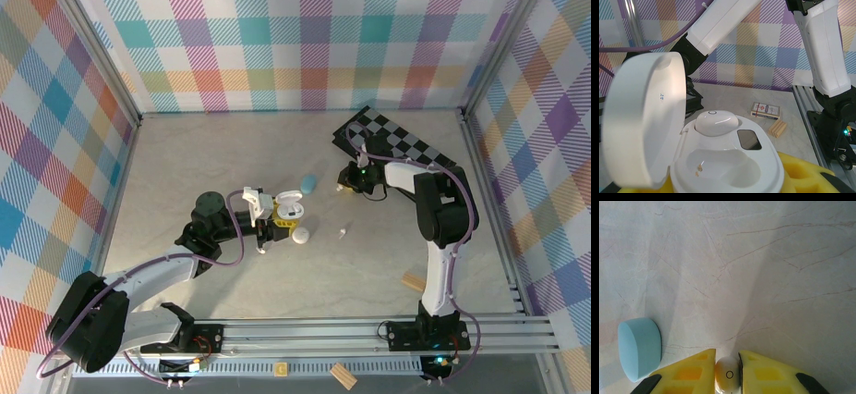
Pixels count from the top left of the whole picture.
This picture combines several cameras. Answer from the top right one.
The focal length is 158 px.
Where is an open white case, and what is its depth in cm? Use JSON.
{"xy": [731, 160], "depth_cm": 5.6}
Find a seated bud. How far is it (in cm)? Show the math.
Position in the image: (716, 122)
Opposite edges: (695, 123), (738, 123)
Apparent span = 738 - 695 = 43 px
True span ≈ 2.2 cm
Depth = focal length * true span / apparent span = 158 * 2.2 / 43 = 8.1 cm
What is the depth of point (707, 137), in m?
0.069
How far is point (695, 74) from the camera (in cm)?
79.3
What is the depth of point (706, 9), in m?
0.267
